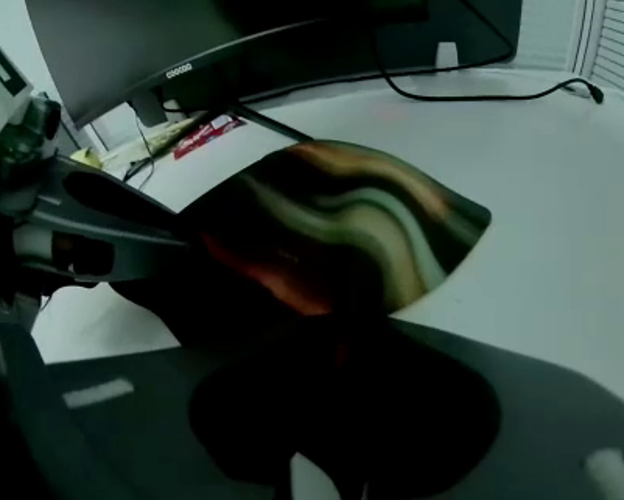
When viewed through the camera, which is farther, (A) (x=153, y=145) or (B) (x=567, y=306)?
(A) (x=153, y=145)

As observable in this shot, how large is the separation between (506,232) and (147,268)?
0.755 ft

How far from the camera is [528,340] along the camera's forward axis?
87 mm

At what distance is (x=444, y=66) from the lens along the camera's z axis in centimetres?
27.1

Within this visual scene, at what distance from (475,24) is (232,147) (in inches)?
16.42

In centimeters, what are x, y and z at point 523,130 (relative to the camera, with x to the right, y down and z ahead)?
(22.1, -12.0, 16.5)

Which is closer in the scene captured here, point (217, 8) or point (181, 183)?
point (217, 8)

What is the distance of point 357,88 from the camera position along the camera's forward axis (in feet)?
1.020

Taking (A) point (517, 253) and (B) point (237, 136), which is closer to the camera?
(A) point (517, 253)

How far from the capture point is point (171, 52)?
21.0 cm

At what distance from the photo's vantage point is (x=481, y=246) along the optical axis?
0.126 meters

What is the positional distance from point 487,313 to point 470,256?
3.9cm

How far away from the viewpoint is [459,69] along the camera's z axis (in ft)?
0.892

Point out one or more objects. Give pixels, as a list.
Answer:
- black cable [483,97]

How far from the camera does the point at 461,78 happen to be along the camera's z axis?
261mm

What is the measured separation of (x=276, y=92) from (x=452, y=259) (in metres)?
0.411

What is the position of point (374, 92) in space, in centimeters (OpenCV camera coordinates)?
(8.5, -22.8, 28.5)

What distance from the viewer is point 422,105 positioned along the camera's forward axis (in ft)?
0.774
